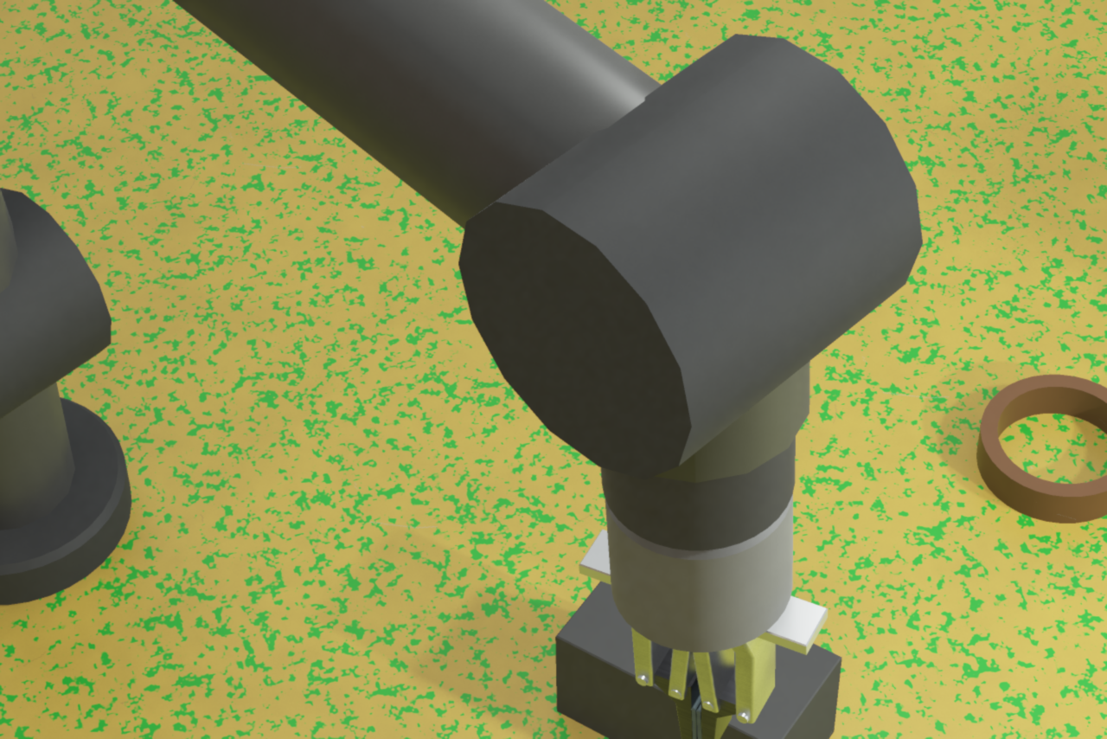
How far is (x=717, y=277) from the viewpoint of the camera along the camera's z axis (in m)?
0.865

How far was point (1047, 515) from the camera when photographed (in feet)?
5.215

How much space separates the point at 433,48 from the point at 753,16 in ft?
3.275

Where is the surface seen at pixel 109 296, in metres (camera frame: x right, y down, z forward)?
(-0.280, -0.046, 1.728)

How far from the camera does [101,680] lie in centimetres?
152.5

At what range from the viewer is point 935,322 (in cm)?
170.4

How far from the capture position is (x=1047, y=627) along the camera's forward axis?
154.2 cm

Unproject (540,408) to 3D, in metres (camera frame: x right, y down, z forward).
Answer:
(-0.004, 0.013, 0.936)

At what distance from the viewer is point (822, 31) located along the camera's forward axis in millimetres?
1893

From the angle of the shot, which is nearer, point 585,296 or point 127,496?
point 585,296

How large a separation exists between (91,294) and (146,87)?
417mm

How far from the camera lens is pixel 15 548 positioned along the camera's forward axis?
60.82 inches

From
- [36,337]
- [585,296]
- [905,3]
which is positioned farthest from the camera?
[905,3]

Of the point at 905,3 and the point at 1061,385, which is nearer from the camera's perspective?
the point at 1061,385

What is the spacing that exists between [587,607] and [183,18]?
0.641 meters

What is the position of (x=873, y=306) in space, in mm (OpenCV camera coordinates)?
(109, -21, 933)

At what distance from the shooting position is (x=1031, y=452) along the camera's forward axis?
1630mm

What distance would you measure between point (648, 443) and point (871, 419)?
77.0 cm

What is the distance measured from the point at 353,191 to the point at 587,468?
0.283 meters

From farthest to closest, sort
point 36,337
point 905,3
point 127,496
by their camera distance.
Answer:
point 905,3, point 127,496, point 36,337

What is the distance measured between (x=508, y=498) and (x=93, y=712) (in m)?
0.273

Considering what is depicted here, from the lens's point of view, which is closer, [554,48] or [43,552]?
[554,48]

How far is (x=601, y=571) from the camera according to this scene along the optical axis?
105.8 cm
